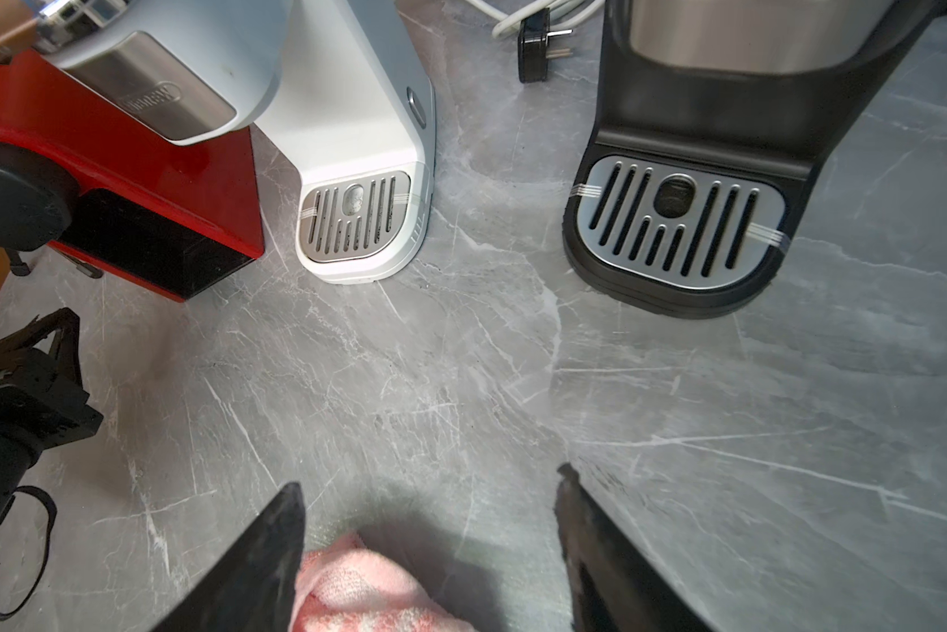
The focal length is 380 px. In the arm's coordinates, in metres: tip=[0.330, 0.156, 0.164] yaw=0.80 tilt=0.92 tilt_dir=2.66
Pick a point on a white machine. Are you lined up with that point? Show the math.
White machine: at (215, 42)
Going straight down, the gripper lands at: (523, 478)
Offset right in the picture ≈ -0.086 m
Offset up in the picture ≈ 0.156 m
Picture right, in the arm's axes = (cos(yaw), sin(yaw)) = (cos(0.80), sin(0.80)) = (0.697, 0.717)
Picture up, in the arm's axes = (-sin(yaw), cos(yaw)) = (-0.717, 0.697)
Move = offset right · picture right + offset up · picture up = -0.086 · (0.697, 0.717) + 0.156 · (-0.717, 0.697) = (-0.172, 0.047) m
Target = tip + move = (0.330, 0.156) + (-0.172, 0.047) = (0.158, 0.203) m
Length of the move = √((-0.172)² + 0.047²) = 0.178 m
Lined up (within 0.02 m)? 0.178 ≥ 0.02, so no
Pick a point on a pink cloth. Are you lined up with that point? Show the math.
Pink cloth: at (358, 594)
Going straight down, the gripper lands at: (523, 478)
Offset right in the picture ≈ -0.085 m
Offset up in the picture ≈ -0.053 m
Picture right, in the arm's axes = (cos(yaw), sin(yaw)) = (cos(0.80), sin(0.80)) = (0.697, 0.717)
Picture up, in the arm's axes = (-sin(yaw), cos(yaw)) = (-0.717, 0.697)
Move = offset right · picture right + offset up · picture up = -0.085 · (0.697, 0.717) + (-0.053) · (-0.717, 0.697) = (-0.021, -0.098) m
Target = tip + move = (0.330, 0.156) + (-0.021, -0.098) = (0.309, 0.058) m
Length of the move = √((-0.021)² + (-0.098)²) = 0.100 m
Lined up (within 0.02 m)? 0.100 ≥ 0.02, so no
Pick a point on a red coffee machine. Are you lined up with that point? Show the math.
Red coffee machine: at (38, 167)
Going straight down, the gripper lands at: (523, 478)
Offset right in the picture ≈ -0.248 m
Offset up in the picture ≈ 0.156 m
Picture right, in the arm's axes = (cos(yaw), sin(yaw)) = (cos(0.80), sin(0.80)) = (0.697, 0.717)
Picture up, in the arm's axes = (-sin(yaw), cos(yaw)) = (-0.717, 0.697)
Move = offset right · picture right + offset up · picture up = -0.248 · (0.697, 0.717) + 0.156 · (-0.717, 0.697) = (-0.285, -0.069) m
Target = tip + move = (0.330, 0.156) + (-0.285, -0.069) = (0.045, 0.087) m
Length of the move = √((-0.285)² + (-0.069)²) = 0.293 m
Lined up (within 0.02 m)? 0.293 ≥ 0.02, so no
